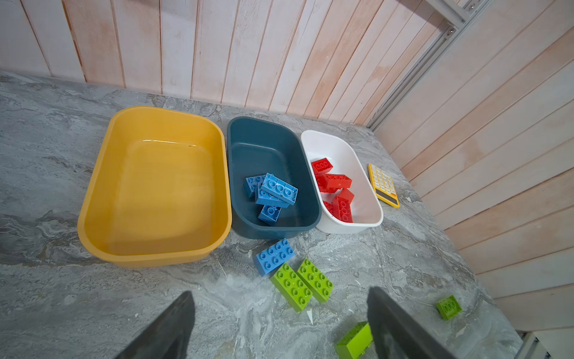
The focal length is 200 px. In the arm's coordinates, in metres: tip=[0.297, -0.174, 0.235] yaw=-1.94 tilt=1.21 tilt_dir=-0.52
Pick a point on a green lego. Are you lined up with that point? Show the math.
Green lego: pixel (290, 284)
Going straight down, the gripper lands at: (212, 346)
Offset right in the image: about 0.098 m
Offset up in the image: about 0.072 m
Image right, in the arm's axes = (cos(yaw), sin(yaw)) = (cos(-1.94), sin(-1.94)) = (-0.361, -0.933)
Image up, in the arm's axes = (-sin(yaw), cos(yaw)) = (0.933, -0.361)
Move = offset right * image right + offset up * image up = 0.098 * (-0.361, -0.933) + 0.072 * (0.933, -0.361) = (0.032, -0.117) m
Target = tip + move = (0.297, -0.174) + (0.032, -0.117) = (0.329, -0.291) m
Length of the move = sqrt(0.032^2 + (-0.117)^2) = 0.121 m
Lined up (within 0.02 m)? 0.121 >= 0.02, so no
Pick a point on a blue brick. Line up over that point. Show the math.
Blue brick: pixel (279, 252)
Going straight down, the gripper lands at: (212, 346)
Offset right in the image: about 0.082 m
Offset up in the image: about 0.118 m
Image right, in the arm's axes = (cos(yaw), sin(yaw)) = (cos(-1.94), sin(-1.94)) = (-0.361, -0.933)
Image up, in the arm's axes = (-sin(yaw), cos(yaw)) = (0.933, -0.361)
Move = offset right * image right + offset up * image up = 0.082 * (-0.361, -0.933) + 0.118 * (0.933, -0.361) = (0.080, -0.119) m
Target = tip + move = (0.297, -0.174) + (0.080, -0.119) = (0.377, -0.293) m
Length of the move = sqrt(0.080^2 + (-0.119)^2) = 0.143 m
Lined up before the move (within 0.02 m)? 0.143 >= 0.02, so no
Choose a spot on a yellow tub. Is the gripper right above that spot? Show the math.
Yellow tub: pixel (154, 218)
Going straight down, the gripper lands at: (212, 346)
Offset right in the image: about -0.118 m
Offset up in the image: about 0.142 m
Image right, in the arm's axes = (cos(yaw), sin(yaw)) = (cos(-1.94), sin(-1.94)) = (-0.361, -0.933)
Image up, in the arm's axes = (-sin(yaw), cos(yaw)) = (0.933, -0.361)
Move = offset right * image right + offset up * image up = -0.118 * (-0.361, -0.933) + 0.142 * (0.933, -0.361) = (0.175, 0.059) m
Target = tip + move = (0.297, -0.174) + (0.175, 0.059) = (0.472, -0.115) m
Length of the move = sqrt(0.175^2 + 0.059^2) = 0.185 m
Lined up (within 0.02 m)? 0.185 >= 0.02, so no
